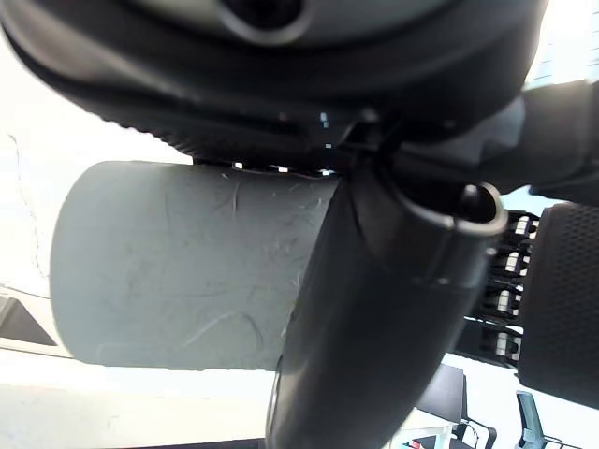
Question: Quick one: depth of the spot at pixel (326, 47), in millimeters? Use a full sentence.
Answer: The z-distance from the camera to the spot at pixel (326, 47) is 40 mm.

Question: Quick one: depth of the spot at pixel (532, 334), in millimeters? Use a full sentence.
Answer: The z-distance from the camera to the spot at pixel (532, 334) is 116 mm.

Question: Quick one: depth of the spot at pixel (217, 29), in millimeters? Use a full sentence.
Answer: The z-distance from the camera to the spot at pixel (217, 29) is 39 mm.

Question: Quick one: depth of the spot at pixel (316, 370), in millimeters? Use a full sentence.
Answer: The z-distance from the camera to the spot at pixel (316, 370) is 64 mm.

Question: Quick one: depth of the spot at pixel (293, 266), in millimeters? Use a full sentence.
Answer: The z-distance from the camera to the spot at pixel (293, 266) is 77 mm.

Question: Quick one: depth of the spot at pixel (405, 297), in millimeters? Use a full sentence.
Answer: The z-distance from the camera to the spot at pixel (405, 297) is 51 mm.

